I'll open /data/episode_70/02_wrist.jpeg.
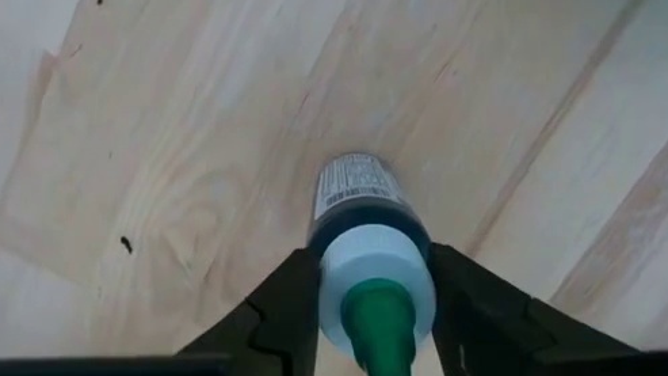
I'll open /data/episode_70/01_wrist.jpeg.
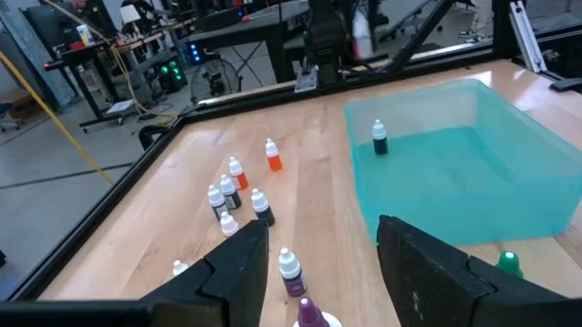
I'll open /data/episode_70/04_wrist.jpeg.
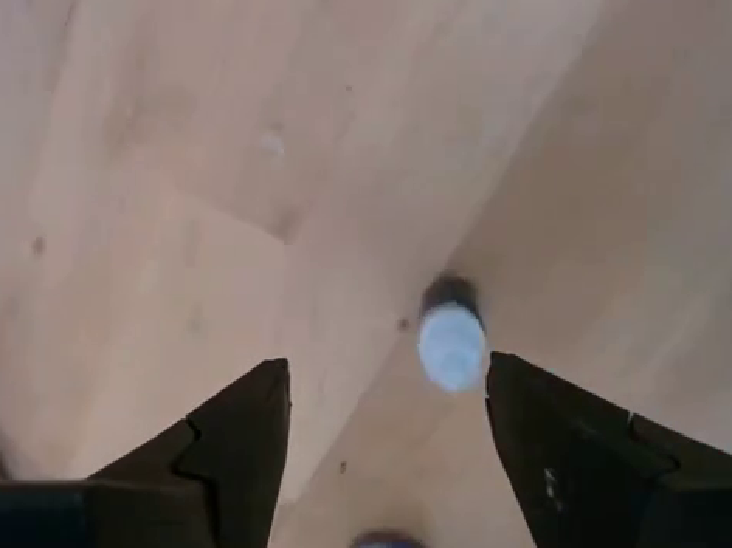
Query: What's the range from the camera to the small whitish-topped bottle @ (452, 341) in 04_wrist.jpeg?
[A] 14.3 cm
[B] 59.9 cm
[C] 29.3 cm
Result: A
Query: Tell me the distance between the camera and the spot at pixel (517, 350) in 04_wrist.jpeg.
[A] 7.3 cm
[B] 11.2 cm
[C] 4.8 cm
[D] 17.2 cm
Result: D
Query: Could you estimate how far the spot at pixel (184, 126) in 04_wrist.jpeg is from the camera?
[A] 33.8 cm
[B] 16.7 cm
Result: B
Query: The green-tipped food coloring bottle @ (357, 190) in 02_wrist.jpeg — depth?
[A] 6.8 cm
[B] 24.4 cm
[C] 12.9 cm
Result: C
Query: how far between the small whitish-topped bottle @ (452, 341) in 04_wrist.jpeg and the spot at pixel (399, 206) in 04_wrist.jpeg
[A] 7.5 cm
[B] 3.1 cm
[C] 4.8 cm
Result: C
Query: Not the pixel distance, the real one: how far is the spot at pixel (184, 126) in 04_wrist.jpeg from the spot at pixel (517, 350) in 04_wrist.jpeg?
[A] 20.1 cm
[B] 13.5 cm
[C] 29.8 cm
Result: B
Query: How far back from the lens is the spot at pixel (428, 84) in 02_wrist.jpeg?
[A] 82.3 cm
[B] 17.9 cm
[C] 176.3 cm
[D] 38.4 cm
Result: B
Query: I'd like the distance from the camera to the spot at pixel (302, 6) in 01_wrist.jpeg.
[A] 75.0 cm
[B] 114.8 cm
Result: B
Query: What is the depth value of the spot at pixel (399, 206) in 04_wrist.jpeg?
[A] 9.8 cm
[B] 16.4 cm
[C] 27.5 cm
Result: B
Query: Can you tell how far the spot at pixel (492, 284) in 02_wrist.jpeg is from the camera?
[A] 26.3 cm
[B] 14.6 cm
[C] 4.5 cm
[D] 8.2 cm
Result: D
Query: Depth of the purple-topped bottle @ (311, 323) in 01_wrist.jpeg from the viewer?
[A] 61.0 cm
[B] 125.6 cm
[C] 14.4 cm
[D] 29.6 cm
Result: C
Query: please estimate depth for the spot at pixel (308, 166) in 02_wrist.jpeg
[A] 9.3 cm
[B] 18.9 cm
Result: B
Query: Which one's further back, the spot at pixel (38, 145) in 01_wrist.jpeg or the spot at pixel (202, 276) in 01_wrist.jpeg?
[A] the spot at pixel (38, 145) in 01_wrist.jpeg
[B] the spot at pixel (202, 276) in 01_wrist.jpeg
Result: A
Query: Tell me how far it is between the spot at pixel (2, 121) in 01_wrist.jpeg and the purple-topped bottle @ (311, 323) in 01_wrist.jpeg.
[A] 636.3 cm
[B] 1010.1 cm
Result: A
